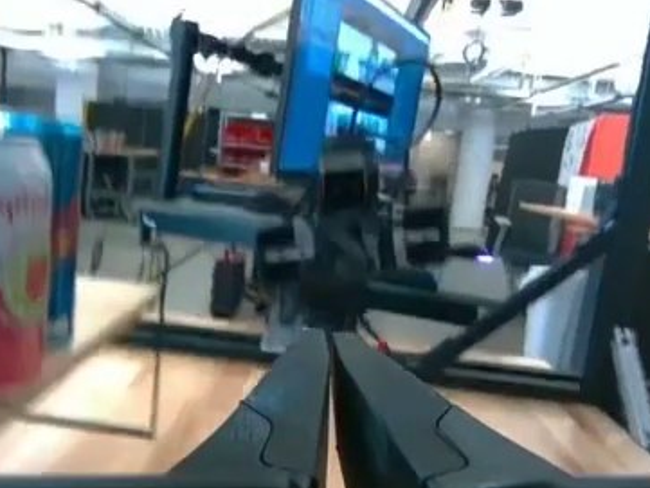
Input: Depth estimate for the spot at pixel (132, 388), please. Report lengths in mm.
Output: 640 mm.
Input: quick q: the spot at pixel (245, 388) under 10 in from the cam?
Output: No.
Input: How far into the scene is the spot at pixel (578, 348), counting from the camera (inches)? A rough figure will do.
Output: 32 in.
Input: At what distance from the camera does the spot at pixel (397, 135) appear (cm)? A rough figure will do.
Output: 144 cm.
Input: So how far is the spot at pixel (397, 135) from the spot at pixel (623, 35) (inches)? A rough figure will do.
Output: 134 in.
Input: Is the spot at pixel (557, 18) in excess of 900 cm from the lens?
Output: No.
